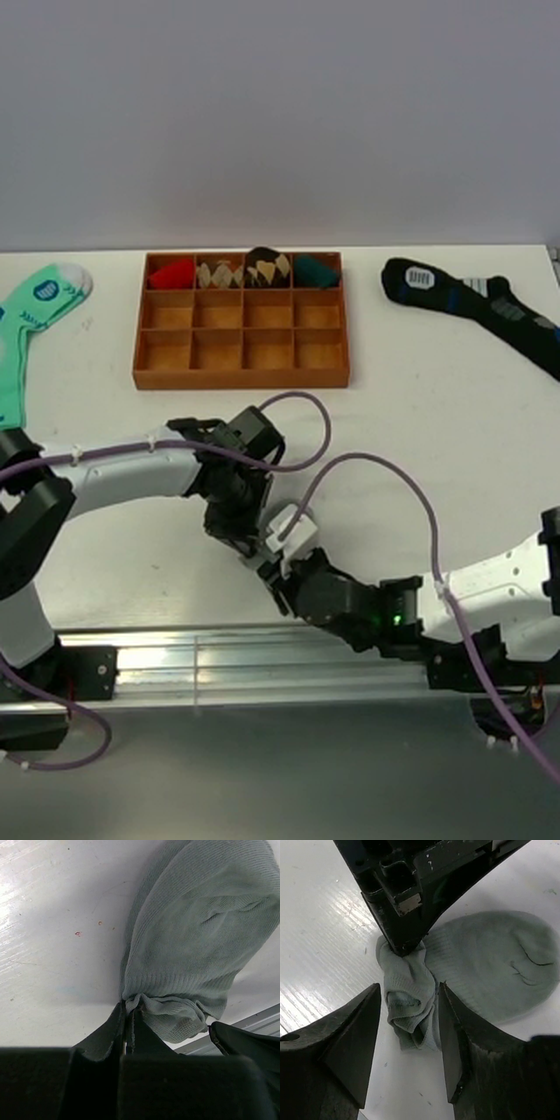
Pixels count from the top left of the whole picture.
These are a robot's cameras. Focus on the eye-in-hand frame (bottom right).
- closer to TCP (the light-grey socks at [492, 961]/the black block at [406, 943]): black block
